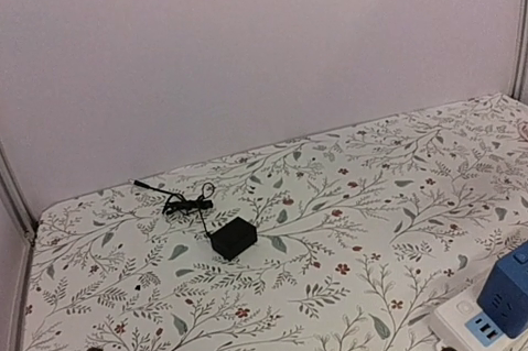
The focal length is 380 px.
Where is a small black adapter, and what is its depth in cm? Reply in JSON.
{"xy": [235, 237], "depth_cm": 45.5}
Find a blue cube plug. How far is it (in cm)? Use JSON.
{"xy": [524, 282], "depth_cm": 27.2}
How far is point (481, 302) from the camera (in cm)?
32.0
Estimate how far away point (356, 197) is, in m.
0.542
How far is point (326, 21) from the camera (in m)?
0.607
